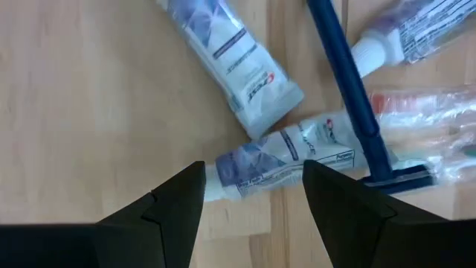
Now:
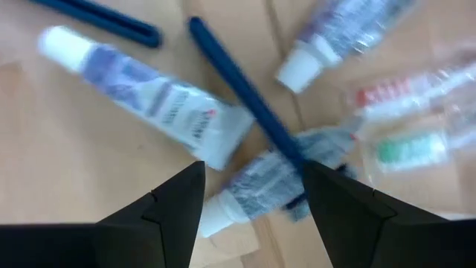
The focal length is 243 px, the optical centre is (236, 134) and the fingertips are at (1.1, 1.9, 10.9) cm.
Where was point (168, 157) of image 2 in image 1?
[207, 112]
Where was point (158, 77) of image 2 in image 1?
[234, 18]
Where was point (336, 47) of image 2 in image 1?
[404, 47]
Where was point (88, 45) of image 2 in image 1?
out of view
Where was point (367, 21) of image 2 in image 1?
[435, 29]
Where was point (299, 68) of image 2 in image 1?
[367, 58]
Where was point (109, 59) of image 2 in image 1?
out of view
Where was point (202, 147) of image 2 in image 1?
[250, 109]
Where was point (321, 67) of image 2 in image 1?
[384, 63]
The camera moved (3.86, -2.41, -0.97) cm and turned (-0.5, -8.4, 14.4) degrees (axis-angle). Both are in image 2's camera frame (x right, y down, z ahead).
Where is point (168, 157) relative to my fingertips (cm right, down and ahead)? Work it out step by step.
In image 1: (207, 112)
Lens distortion: small
With the camera's turn undone = (207, 112) rotated by (0.5, 8.4, -14.4) degrees = (238, 113)
Parallax in x = 238 - 168 = 70 px
Pixels from centre = 238 - 236 = 2 px
Depth = (focal length * move right - pixels from centre * move ahead) / parallax = (243 * 3.86 - 2 * (-0.97)) / 70 = (937.98 - (-1.94)) / 70 = 939.92 / 70 = 13.4 cm
Right of the camera = (x - centre x) * depth / focal length = (168 - 236) * 13.4 / 243 = -3.7 cm
Down from the camera = (y - centre y) * depth / focal length = (157 - 134) * 13.4 / 243 = 1.3 cm
From the fingertips = (right, down, depth) - fingertips = (-3.7, 1.3, 13.4) - (1.1, 1.9, 10.9) = (-4.8, -0.6, 2.5) cm
Is that point where the fingertips would close? no
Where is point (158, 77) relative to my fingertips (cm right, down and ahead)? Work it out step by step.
In image 1: (234, 18)
Lens distortion: small
With the camera's turn undone = (234, 18) rotated by (0.5, 8.4, -14.4) degrees = (240, 15)
Parallax in x = 240 - 158 = 82 px
Pixels from centre = 240 - 236 = 4 px
Depth = (focal length * move right - pixels from centre * move ahead) / parallax = (243 * 3.86 - 4 * (-0.97)) / 82 = (937.98 - (-3.88)) / 82 = 941.86 / 82 = 11.5 cm
Right of the camera = (x - centre x) * depth / focal length = (158 - 236) * 11.5 / 243 = -3.7 cm
Down from the camera = (y - centre y) * depth / focal length = (77 - 134) * 11.5 / 243 = -2.7 cm
From the fingertips = (right, down, depth) - fingertips = (-3.7, -2.7, 11.5) - (1.1, 1.9, 10.9) = (-4.8, -4.6, 0.6) cm
Is that point where the fingertips would close? no
